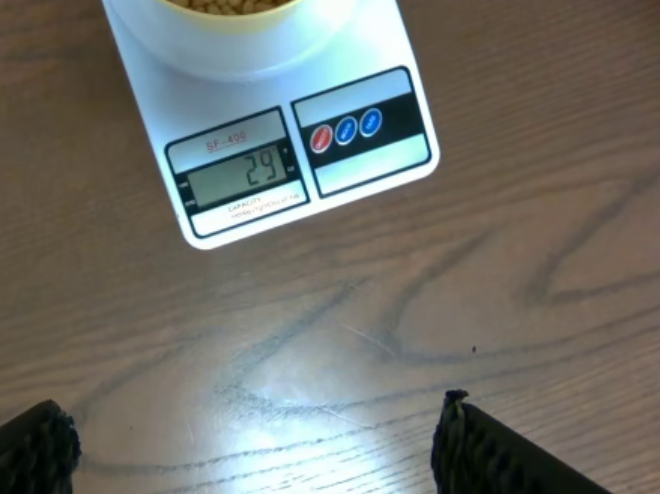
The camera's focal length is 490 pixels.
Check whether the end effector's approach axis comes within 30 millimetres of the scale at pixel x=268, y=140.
Yes.

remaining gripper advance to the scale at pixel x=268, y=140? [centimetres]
19.8 centimetres.

